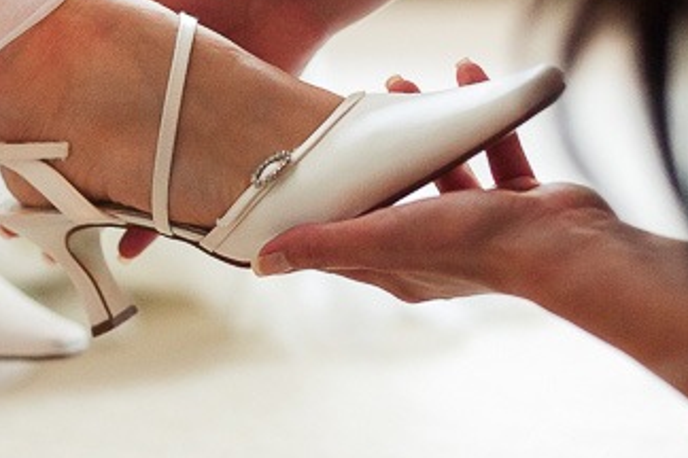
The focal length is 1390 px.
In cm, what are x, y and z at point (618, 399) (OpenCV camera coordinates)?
(21, 13, 110)

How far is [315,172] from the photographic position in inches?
27.4

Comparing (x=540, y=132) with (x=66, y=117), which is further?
(x=540, y=132)

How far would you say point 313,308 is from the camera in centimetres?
121

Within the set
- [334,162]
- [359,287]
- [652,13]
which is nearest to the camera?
[652,13]

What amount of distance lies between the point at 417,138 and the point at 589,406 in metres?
0.47

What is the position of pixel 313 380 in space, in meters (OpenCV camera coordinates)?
(-0.03, 0.12, 1.14)

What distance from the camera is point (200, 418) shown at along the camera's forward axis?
3.50ft

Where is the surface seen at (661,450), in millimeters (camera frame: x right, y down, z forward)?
(219, 154, 1019)

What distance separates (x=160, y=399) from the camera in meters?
1.10

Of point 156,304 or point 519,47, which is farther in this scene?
point 156,304

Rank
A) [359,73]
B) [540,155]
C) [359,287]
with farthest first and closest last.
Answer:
[359,73] > [540,155] > [359,287]

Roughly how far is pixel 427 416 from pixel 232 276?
244 mm

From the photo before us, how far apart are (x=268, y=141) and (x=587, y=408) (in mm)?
468

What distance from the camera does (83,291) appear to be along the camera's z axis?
32.6 inches

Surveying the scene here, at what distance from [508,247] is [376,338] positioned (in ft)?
1.91

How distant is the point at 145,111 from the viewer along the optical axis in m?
0.72

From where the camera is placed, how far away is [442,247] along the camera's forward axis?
64cm

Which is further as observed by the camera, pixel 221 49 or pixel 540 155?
pixel 540 155

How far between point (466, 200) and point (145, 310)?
2.20 ft

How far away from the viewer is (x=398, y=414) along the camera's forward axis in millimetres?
1079

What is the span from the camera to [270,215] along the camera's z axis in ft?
2.32

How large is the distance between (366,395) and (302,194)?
44cm
